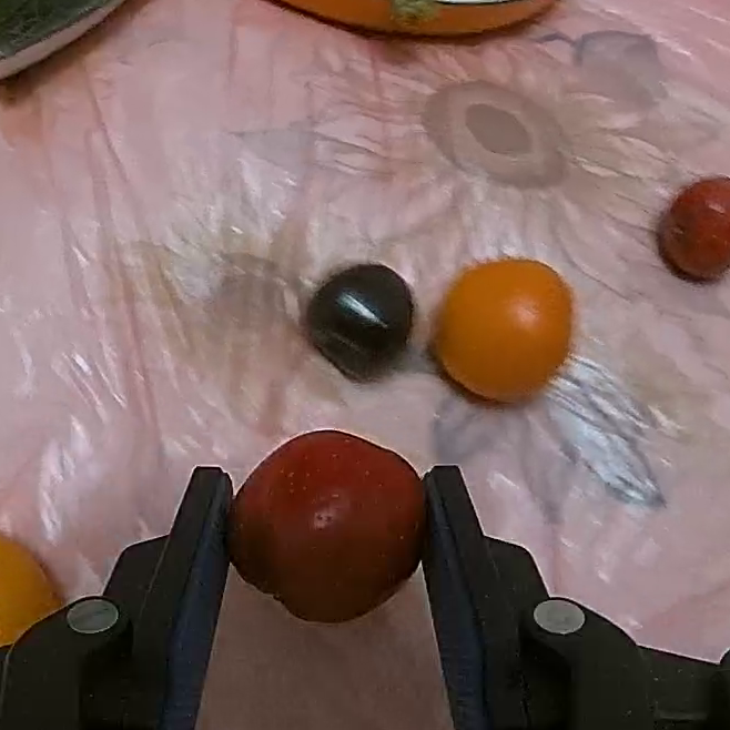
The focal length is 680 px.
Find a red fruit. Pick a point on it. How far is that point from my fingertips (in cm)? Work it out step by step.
Where the fingertips would meet: at (318, 488), depth ≈ 13.1 cm
Red fruit: at (327, 523), depth ≈ 10.1 cm
Forward = object depth - fingertip depth = 10.1 - 13.1 = -3.0 cm
Right of the fingertips ≈ 0.2 cm
Down from the fingertips ≈ -0.2 cm
Distance = sqrt(forward^2 + right^2 + down^2) = sqrt((-3.0)^2 + 0.2^2 + (-0.2)^2) = 3.0 cm
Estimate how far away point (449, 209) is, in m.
0.20
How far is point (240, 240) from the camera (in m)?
0.19
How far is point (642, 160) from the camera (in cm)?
22.2
